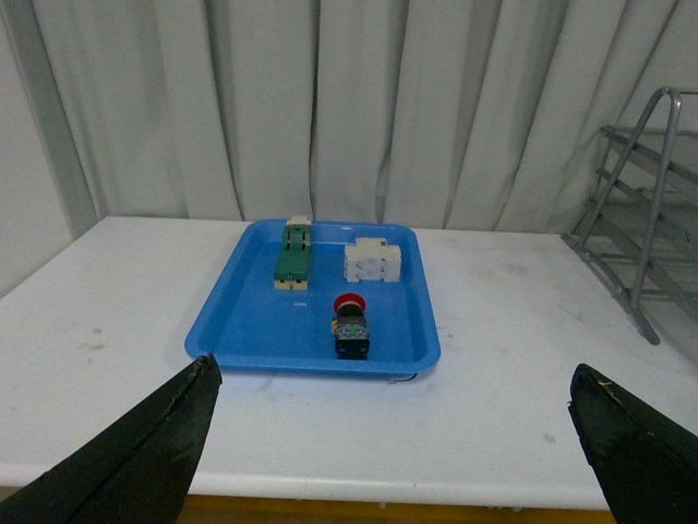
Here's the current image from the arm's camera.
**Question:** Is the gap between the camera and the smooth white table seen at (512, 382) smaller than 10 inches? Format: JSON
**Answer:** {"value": false}

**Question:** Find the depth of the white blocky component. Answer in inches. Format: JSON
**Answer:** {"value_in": 23.3}

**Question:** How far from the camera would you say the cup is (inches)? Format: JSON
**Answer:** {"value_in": null}

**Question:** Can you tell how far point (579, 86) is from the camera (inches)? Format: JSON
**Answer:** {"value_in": 23.6}

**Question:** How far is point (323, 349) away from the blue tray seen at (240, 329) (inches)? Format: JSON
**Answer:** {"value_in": 4.1}

